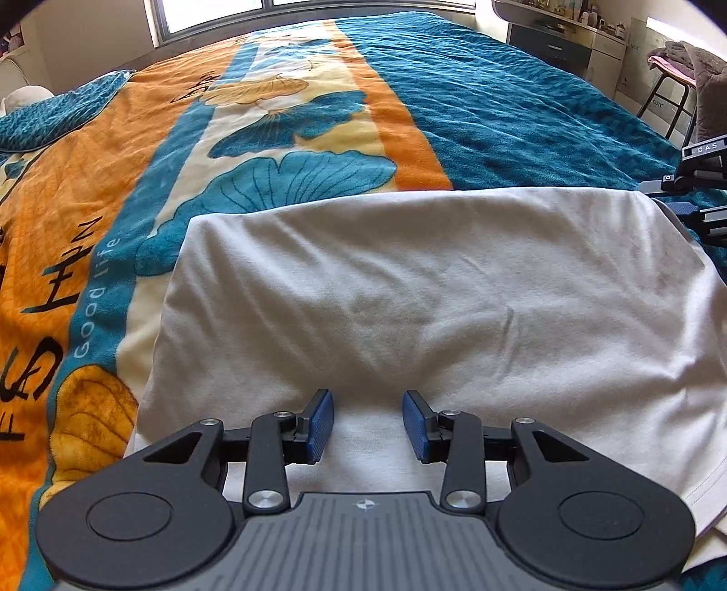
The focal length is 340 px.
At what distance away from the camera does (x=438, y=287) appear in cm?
18.4

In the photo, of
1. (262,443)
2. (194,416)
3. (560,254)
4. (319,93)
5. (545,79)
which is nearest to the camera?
(262,443)

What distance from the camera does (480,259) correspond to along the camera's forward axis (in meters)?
0.196

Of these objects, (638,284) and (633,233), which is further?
(633,233)

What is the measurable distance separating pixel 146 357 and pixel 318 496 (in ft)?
0.556

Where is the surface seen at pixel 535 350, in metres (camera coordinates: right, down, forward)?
(0.087, 0.016, 0.159)

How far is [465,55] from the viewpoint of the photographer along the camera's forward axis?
1.850 ft

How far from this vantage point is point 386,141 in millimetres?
280

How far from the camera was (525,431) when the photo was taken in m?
0.085

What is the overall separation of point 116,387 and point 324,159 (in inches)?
9.37

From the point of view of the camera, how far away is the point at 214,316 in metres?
0.176

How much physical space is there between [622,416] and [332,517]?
0.517 feet

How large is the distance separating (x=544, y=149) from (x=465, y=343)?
264 mm

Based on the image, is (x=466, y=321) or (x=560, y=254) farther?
(x=560, y=254)

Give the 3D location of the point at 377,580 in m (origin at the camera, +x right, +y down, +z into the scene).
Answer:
(0.002, 0.040, 0.040)

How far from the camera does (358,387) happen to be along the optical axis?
0.506 feet

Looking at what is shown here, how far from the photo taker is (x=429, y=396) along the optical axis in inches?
5.88

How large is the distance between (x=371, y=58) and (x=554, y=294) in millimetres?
611

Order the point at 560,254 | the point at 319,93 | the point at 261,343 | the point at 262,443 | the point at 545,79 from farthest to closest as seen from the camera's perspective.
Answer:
the point at 545,79 → the point at 319,93 → the point at 560,254 → the point at 261,343 → the point at 262,443

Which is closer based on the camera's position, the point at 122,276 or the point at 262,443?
the point at 262,443

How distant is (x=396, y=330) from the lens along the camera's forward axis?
6.69 inches

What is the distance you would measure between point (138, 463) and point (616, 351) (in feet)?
0.717

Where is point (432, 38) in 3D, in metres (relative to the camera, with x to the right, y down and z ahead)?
(0.180, -0.782, 0.683)
